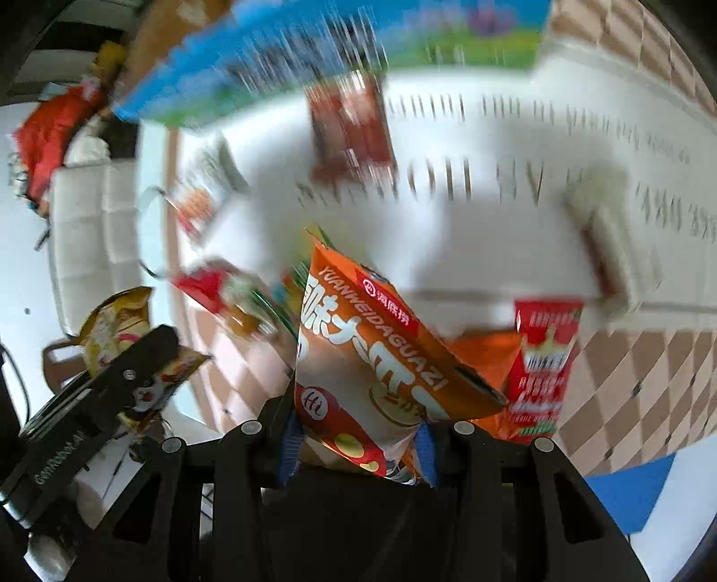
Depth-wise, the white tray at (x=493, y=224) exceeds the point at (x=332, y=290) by 0.102 meters.
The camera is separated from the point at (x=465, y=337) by 0.216 meters.
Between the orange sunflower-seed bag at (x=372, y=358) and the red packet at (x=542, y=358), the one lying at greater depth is the red packet.
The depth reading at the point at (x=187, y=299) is 0.316 meters.
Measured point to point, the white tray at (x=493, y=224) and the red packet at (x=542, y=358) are 0.122 meters apart.
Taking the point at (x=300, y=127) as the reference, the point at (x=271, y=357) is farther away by 0.075 meters.
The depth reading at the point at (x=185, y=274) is 0.302 meters.
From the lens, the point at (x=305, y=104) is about 0.204 meters away.
